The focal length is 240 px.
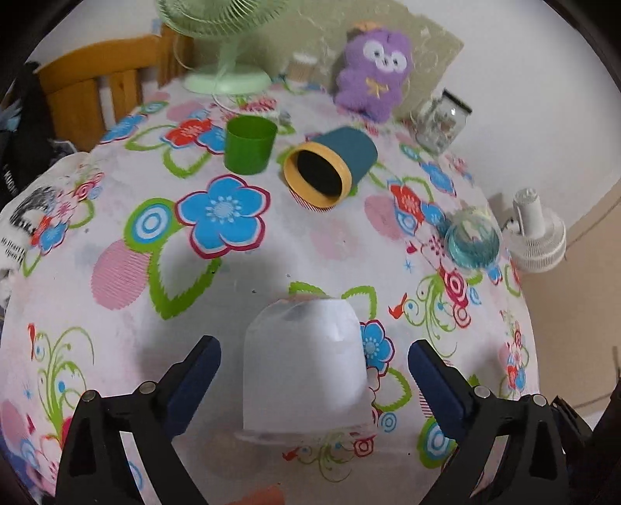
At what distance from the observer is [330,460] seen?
129 mm

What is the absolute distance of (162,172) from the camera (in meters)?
0.195

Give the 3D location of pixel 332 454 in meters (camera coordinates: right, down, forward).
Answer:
(0.014, 0.129, 0.132)

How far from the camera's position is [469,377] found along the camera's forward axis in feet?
0.640

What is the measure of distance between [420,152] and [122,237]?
0.496m

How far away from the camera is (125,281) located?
14.1 cm

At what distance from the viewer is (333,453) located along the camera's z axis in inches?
5.22

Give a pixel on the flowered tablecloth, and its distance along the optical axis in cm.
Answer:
(116, 310), 12.9 cm

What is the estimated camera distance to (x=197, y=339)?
0.473ft

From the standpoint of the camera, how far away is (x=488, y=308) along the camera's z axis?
0.829ft

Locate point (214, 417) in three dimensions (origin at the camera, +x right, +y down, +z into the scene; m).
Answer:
(-0.064, 0.094, 0.124)

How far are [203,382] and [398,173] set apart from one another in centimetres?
34.8

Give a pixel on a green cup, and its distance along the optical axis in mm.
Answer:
(250, 144), 193 mm

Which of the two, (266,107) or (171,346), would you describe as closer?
(171,346)

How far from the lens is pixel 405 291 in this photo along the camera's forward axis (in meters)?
0.217

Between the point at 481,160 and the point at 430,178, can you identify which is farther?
the point at 481,160

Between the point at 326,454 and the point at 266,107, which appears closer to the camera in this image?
the point at 326,454

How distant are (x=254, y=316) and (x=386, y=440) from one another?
0.465 ft

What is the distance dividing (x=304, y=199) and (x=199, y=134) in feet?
0.548

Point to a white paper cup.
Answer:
(305, 367)
